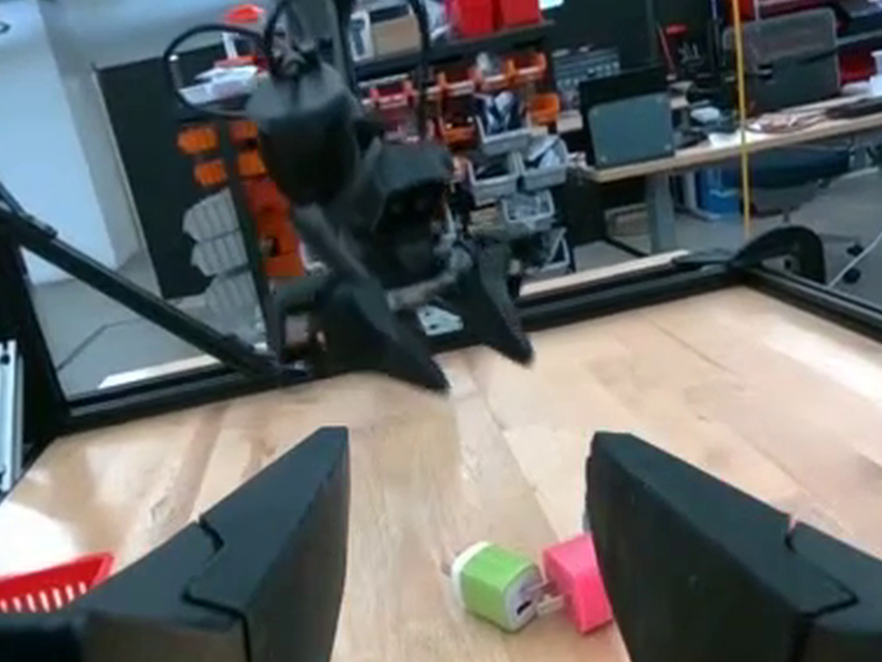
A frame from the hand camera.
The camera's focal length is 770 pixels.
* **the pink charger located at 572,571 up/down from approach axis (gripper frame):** 16.9 cm down
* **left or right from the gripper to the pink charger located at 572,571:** Right
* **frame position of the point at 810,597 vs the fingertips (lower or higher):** Lower
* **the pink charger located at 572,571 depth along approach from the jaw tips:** 18.9 cm
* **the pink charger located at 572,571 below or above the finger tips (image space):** Below
